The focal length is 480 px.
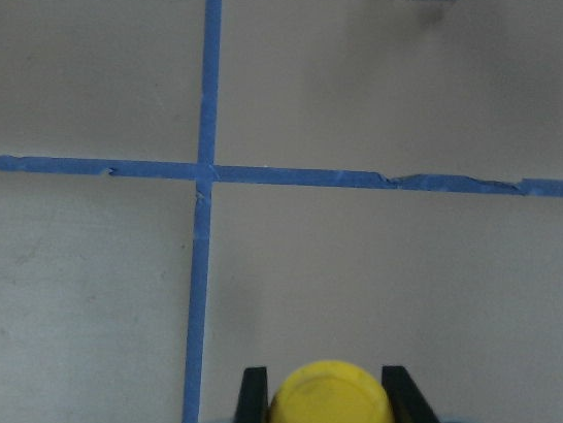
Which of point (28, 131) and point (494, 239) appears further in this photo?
point (28, 131)

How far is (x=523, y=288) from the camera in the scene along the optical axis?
27.5cm

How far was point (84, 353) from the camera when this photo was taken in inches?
11.46

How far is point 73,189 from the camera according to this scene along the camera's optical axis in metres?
0.295

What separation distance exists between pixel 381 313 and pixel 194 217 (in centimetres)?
12.5

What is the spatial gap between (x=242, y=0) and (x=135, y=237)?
0.157 meters

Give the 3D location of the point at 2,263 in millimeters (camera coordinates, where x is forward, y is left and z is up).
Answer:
(296, 172, -32)

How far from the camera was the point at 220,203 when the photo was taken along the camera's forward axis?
288 millimetres

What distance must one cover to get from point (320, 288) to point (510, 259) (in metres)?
0.112

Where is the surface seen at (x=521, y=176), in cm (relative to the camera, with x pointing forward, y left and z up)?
(27.7, -13.9, 2.0)

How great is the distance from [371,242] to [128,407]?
177mm

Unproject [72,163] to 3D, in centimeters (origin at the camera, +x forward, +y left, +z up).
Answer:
(29.5, 12.7, 2.9)

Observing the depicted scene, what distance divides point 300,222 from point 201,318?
0.083 m

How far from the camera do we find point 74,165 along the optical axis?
0.967 feet

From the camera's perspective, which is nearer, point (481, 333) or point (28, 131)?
point (481, 333)

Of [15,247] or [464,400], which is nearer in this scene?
[464,400]

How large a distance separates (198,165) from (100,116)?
68 mm

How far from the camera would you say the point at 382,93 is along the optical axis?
0.284 m

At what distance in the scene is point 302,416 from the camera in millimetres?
139

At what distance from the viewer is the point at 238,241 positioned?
287 millimetres

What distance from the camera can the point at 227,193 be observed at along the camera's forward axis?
28.8 centimetres
